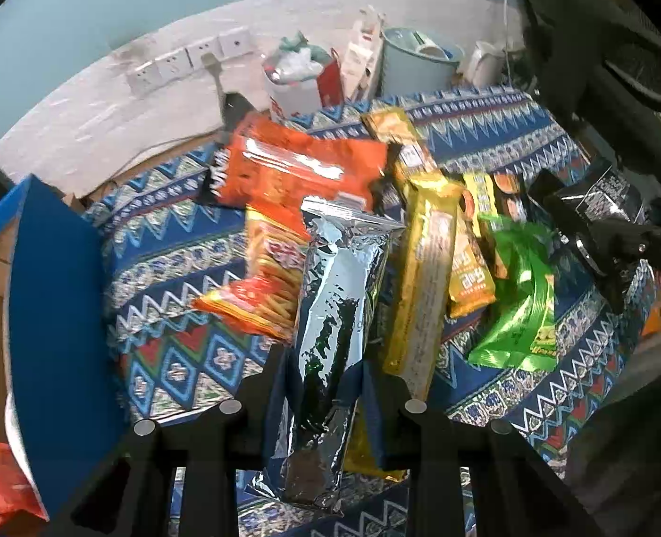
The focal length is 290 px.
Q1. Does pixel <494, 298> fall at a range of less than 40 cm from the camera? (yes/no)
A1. yes

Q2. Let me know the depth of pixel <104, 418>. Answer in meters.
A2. around 0.142 m

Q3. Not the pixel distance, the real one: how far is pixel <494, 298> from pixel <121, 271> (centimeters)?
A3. around 31.0 cm

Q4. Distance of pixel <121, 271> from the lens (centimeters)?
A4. around 20.3 cm

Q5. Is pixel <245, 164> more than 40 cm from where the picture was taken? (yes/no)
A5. no

